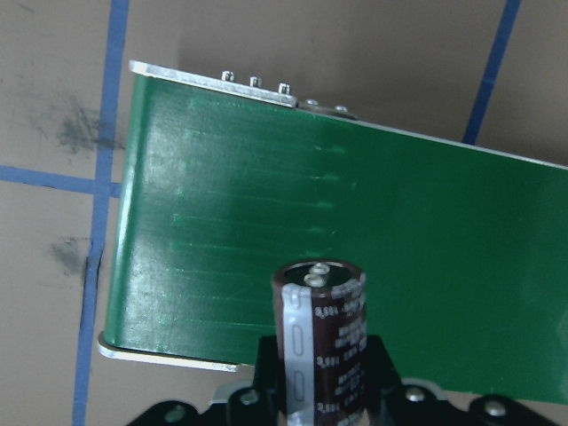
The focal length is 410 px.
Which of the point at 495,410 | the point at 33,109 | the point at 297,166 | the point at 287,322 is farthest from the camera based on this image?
the point at 33,109

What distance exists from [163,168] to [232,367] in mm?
122

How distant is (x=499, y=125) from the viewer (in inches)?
11.40

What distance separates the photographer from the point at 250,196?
219 millimetres

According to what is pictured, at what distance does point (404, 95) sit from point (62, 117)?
0.225 m

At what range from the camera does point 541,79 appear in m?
0.283

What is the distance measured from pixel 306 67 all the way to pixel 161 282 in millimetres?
162

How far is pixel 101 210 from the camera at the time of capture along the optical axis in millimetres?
282

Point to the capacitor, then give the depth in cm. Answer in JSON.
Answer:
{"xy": [321, 328], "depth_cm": 13.0}

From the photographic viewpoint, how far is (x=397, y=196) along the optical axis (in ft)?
0.746

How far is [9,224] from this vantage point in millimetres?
279

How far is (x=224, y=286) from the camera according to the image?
9.07 inches

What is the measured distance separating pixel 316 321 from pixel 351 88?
189 mm

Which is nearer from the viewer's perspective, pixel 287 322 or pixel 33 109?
pixel 287 322

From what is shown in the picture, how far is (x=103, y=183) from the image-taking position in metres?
0.276

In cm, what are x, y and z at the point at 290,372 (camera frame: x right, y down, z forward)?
(0.1, 5.3, 13.6)

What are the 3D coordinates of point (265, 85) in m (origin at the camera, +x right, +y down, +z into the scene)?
(-0.014, -0.083, 0.268)

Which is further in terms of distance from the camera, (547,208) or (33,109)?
(33,109)
